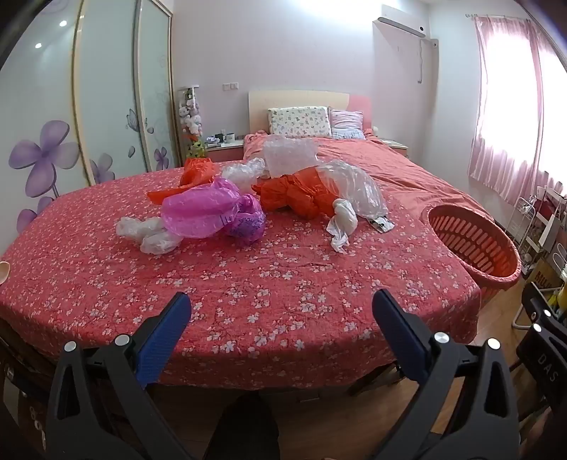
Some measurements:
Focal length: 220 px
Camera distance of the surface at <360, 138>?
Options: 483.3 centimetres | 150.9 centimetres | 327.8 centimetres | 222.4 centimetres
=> 222.4 centimetres
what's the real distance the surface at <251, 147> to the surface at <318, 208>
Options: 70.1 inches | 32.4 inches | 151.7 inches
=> 70.1 inches
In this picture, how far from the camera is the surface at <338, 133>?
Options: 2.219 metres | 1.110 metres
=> 2.219 metres
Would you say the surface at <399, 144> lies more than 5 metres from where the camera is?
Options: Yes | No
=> No
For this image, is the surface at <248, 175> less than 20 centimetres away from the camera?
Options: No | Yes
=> No
